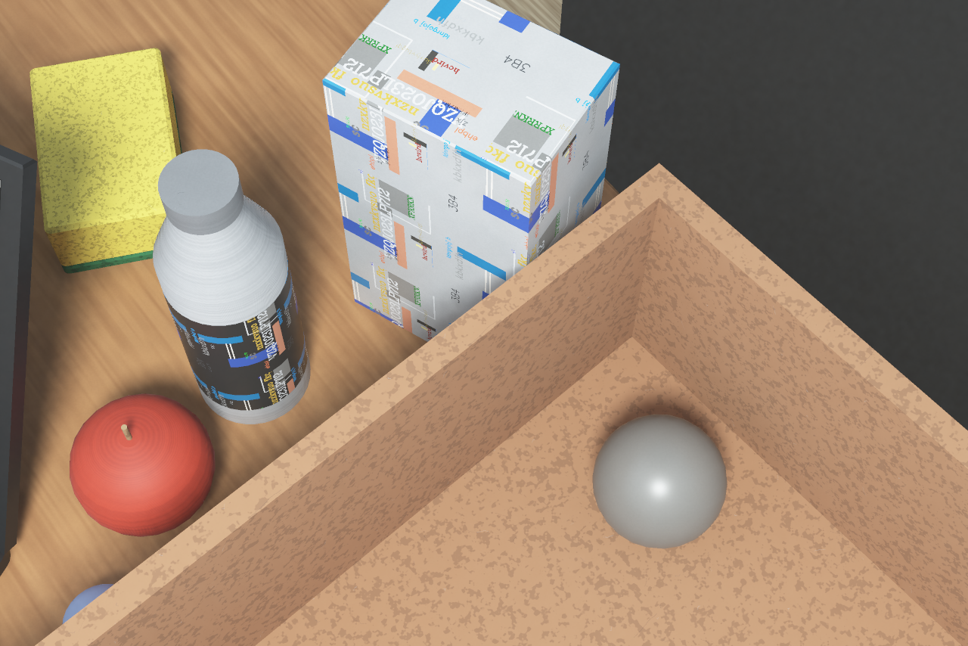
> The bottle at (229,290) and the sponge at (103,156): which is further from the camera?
The sponge is further.
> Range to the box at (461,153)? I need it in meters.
I'd say 0.534 metres.
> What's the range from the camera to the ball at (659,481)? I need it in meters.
0.591 metres, roughly.
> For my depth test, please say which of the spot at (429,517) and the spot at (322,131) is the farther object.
the spot at (322,131)
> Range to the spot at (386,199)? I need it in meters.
The camera is 0.595 metres from the spot at (386,199).
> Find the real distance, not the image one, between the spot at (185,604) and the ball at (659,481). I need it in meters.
I'd say 0.194 metres.
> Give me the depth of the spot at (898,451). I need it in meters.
The spot at (898,451) sits about 0.557 metres away.
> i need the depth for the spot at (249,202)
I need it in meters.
Depth: 0.568 metres.
